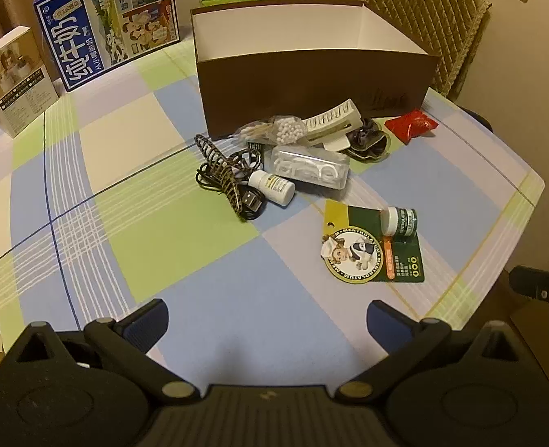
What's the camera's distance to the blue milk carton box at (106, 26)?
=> 44.5 cm
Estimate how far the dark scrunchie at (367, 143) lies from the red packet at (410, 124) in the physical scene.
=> 9.9 cm
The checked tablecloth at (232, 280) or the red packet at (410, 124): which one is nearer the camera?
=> the checked tablecloth
